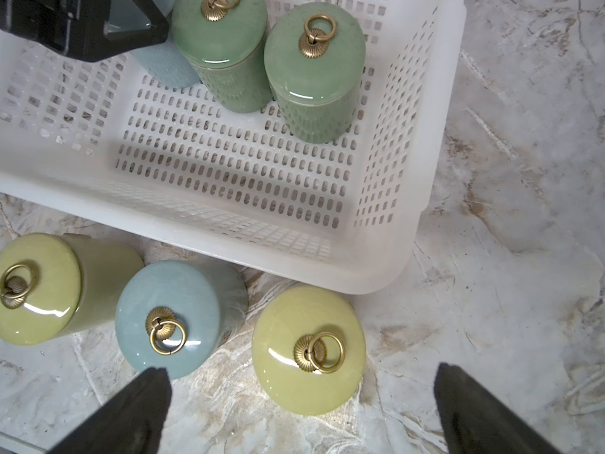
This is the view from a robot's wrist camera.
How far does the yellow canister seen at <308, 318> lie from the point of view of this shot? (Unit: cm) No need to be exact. 19 centimeters
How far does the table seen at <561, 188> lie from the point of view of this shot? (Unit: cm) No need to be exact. 28 centimeters
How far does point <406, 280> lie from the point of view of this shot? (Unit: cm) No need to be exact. 28 centimeters
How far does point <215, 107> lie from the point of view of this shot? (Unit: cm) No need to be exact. 31 centimeters
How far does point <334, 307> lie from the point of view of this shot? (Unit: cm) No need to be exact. 19 centimeters
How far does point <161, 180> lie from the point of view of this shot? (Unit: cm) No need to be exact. 31 centimeters
